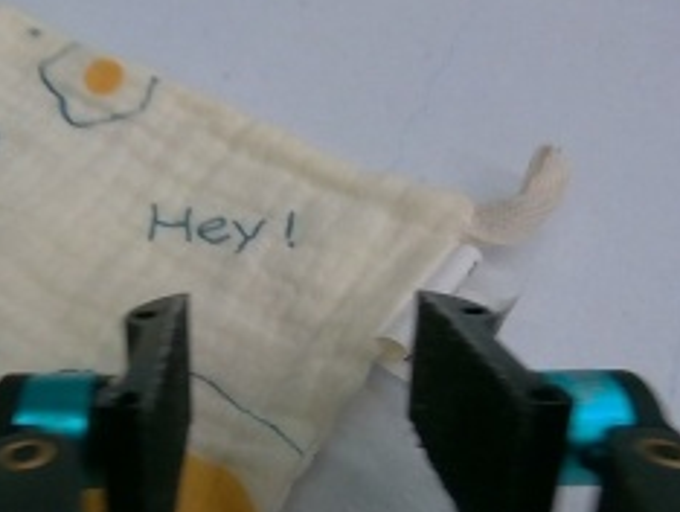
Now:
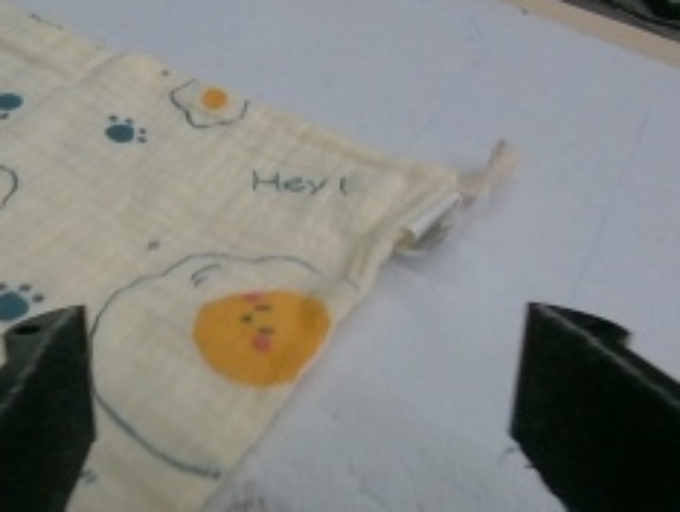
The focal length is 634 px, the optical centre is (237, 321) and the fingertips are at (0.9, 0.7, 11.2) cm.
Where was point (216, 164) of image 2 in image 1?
[96, 193]
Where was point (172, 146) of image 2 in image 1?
[33, 161]
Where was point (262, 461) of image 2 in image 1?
out of view
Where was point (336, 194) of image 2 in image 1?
[278, 248]
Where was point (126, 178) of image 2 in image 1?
out of view
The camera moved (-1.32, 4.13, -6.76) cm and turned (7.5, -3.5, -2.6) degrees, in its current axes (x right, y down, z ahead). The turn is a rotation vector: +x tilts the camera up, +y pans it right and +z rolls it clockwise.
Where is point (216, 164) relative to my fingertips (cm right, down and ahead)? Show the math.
Same point in image 1: (96, 193)
Lens distortion: small
With the camera's turn undone = (96, 193) rotated by (-7.5, 3.5, 2.6) degrees = (142, 273)
Shift in y = 273 − 164 = 109 px
Pixels from centre = 273 − 321 = -48 px
Depth = (focal length × move down − pixels from centre × move ahead) ÷ shift = (634 × 4.13 − (-48) × (-6.76)) ÷ 109 = (2618.42 − 324.48) ÷ 109 = 2293.94 ÷ 109 = 21.0 cm
Right of the camera = (x − centre x) × depth ÷ focal length = (216 − 237) × 21.0 ÷ 634 = -0.7 cm
Down from the camera = (y − centre y) × depth ÷ focal length = (164 − 321) × 21.0 ÷ 634 = -5.2 cm
From the fingertips = (right, down, depth) − fingertips = (-0.7, -5.2, 21.0) − (0.9, 0.7, 11.2) = (-1.6, -5.9, 9.8) cm
If I closed now, would that point be between the fingertips? no
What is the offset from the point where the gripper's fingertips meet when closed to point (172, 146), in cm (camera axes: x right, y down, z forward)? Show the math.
Same point in image 1: (33, 161)
Lens distortion: small
With the camera's turn undone = (33, 161) rotated by (-7.5, 3.5, 2.6) degrees = (85, 241)
Shift in y = 241 − 146 = 95 px
Pixels from centre = 241 − 321 = -80 px
Depth = (focal length × move down − pixels from centre × move ahead) ÷ shift = (634 × 4.13 − (-80) × (-6.76)) ÷ 95 = (2618.42 − 540.8) ÷ 95 = 2077.62 ÷ 95 = 21.9 cm
Right of the camera = (x − centre x) × depth ÷ focal length = (172 − 237) × 21.9 ÷ 634 = -2.2 cm
Down from the camera = (y − centre y) × depth ÷ focal length = (146 − 321) × 21.9 ÷ 634 = -6.0 cm
From the fingertips = (right, down, depth) − fingertips = (-2.2, -6.0, 21.9) − (0.9, 0.7, 11.2) = (-3.1, -6.7, 10.7) cm
If I closed now, would that point be between the fingertips? no
